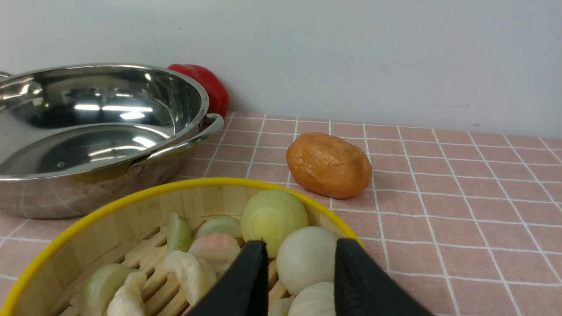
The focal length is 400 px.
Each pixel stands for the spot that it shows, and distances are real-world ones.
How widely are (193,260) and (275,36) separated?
375 mm

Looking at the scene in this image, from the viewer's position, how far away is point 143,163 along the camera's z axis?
0.356 m

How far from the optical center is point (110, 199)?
1.225ft

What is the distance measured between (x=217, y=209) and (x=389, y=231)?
164mm

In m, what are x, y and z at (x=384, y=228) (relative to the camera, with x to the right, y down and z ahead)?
(0.092, 0.062, 0.386)

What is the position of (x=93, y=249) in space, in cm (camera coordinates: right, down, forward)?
(-14.9, 6.4, 30.3)

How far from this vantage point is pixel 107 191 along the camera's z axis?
363 millimetres

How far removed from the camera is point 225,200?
36.1cm

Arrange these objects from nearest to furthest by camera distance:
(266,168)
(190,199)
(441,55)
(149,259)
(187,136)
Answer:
(149,259)
(190,199)
(187,136)
(266,168)
(441,55)

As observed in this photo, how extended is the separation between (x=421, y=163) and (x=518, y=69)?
0.651 ft

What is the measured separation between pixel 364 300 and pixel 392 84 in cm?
52.4

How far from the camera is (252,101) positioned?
61.6 centimetres

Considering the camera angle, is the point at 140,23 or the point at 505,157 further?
the point at 140,23

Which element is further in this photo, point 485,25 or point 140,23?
point 140,23

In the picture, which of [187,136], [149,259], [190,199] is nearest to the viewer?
[149,259]

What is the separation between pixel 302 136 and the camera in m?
0.436

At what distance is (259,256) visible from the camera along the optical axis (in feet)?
0.335

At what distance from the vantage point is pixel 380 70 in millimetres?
563

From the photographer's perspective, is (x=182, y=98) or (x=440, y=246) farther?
(x=182, y=98)

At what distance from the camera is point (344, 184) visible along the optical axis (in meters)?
0.395

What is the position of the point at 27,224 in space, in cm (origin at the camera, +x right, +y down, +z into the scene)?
(-24.5, 5.5, 37.4)

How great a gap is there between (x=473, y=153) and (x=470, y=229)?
0.161m

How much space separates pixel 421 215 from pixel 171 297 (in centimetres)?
25.3
